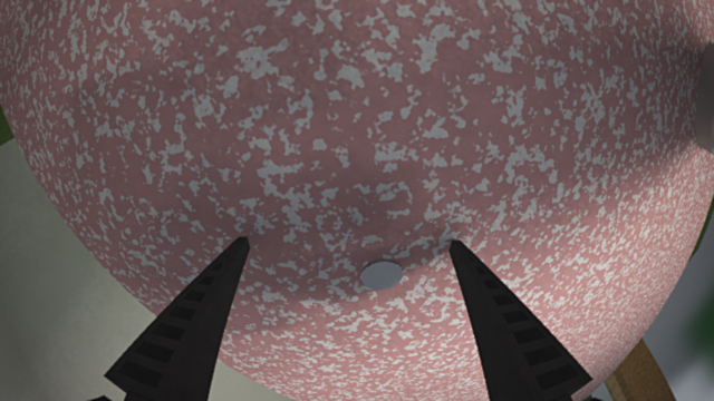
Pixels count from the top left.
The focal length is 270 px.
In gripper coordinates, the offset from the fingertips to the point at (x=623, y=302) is 29 cm right, 11 cm down and 1 cm forward.
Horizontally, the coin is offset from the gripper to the right.
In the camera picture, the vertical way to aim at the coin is down.
